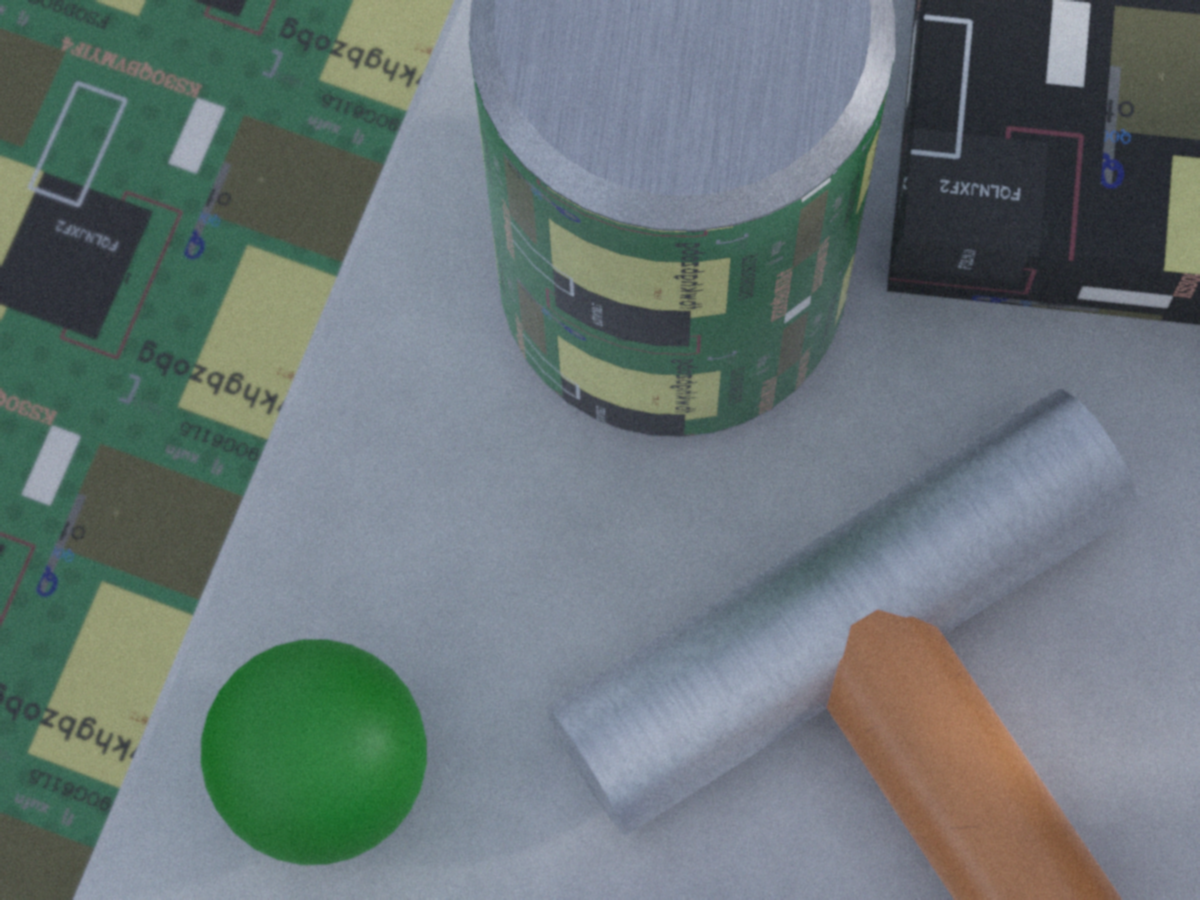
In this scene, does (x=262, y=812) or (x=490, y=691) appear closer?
(x=262, y=812)

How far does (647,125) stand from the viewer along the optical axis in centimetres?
48.9

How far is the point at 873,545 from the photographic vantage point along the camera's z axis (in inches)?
22.43

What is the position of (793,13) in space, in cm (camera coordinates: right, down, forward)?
(3.0, -6.7, 49.3)

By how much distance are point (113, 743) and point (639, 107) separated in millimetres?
1056

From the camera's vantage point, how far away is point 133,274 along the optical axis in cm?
156.5

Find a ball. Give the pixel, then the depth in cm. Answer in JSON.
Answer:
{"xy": [313, 752], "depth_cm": 54.6}

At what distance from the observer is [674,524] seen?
59.7 cm

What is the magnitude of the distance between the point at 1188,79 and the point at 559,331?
12.8 centimetres

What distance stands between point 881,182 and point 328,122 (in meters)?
0.99

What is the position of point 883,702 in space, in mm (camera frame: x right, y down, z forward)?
(50, 44, 563)

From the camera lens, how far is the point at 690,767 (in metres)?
0.56

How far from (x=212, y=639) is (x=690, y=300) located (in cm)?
12.7

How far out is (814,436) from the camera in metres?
0.60

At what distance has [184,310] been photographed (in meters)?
1.56

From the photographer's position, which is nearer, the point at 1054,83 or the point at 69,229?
the point at 1054,83

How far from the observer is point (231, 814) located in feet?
1.82

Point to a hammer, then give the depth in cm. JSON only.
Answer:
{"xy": [879, 660], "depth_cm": 56.4}

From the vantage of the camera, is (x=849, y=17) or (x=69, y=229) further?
(x=69, y=229)
